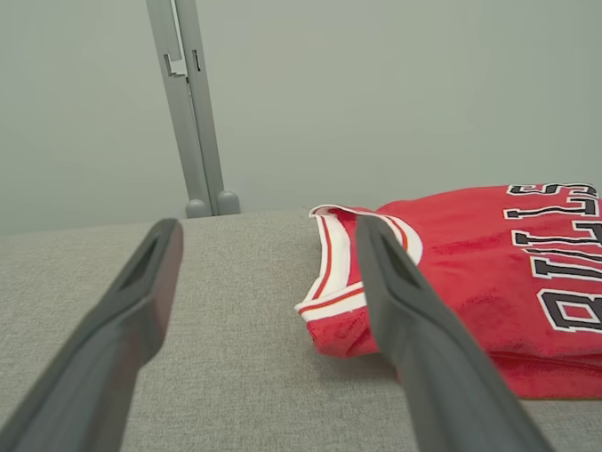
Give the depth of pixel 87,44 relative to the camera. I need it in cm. 63 cm.
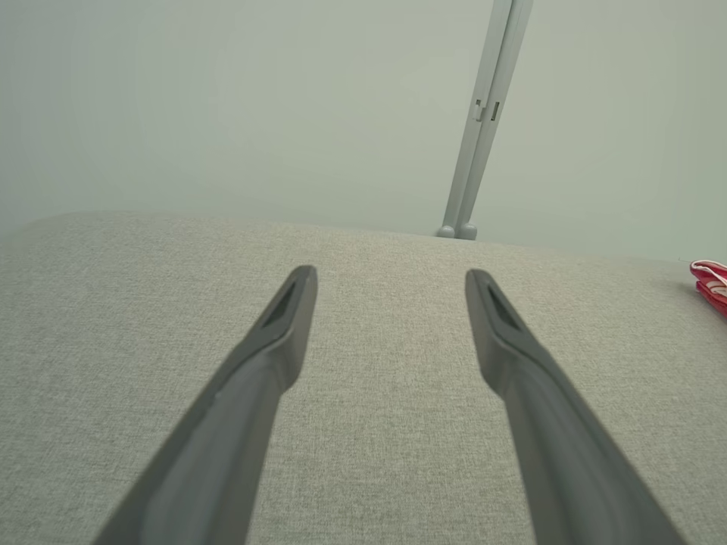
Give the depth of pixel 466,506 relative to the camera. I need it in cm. 20 cm.
